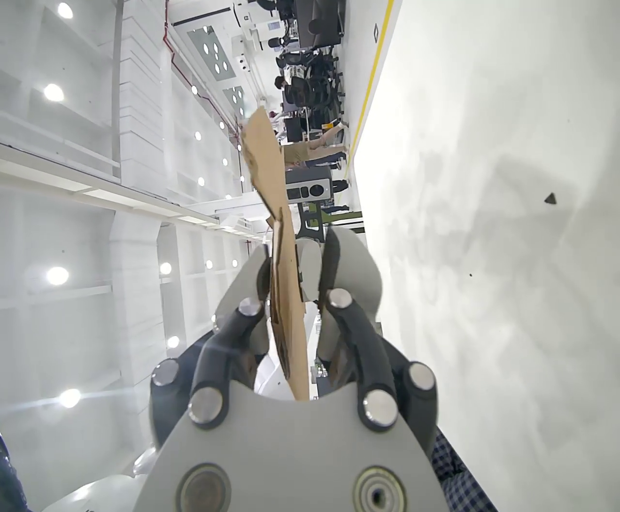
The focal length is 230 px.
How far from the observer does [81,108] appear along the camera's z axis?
3564 mm

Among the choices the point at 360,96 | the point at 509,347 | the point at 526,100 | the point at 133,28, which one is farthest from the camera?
the point at 133,28

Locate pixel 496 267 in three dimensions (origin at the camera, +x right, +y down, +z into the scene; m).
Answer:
(0.167, 0.019, 0.195)

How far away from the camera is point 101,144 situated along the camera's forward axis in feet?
12.88

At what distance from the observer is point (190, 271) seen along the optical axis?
17.463 ft

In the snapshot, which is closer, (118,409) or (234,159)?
(118,409)

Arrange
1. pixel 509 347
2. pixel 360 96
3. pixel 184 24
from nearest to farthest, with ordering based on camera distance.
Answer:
pixel 509 347
pixel 360 96
pixel 184 24

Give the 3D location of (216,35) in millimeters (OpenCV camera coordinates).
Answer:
(-2281, -5332, 5469)

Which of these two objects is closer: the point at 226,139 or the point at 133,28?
the point at 133,28

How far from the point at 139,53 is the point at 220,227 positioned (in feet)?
12.93

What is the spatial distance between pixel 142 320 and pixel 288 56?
5185 millimetres

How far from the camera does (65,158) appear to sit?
10.918 ft

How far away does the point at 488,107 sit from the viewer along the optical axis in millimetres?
173

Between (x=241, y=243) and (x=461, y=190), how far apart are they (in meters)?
7.99

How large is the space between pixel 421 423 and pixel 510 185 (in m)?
0.19

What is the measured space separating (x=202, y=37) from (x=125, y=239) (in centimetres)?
546.8

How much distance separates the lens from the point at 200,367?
67 millimetres

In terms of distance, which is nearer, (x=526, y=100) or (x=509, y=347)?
(x=526, y=100)

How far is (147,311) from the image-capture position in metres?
4.38

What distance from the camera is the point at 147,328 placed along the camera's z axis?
427.8cm

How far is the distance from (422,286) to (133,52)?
20.645 feet

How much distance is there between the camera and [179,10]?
507.4 centimetres

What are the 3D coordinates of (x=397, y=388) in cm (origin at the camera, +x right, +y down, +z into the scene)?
(2.8, 4.3, 6.8)
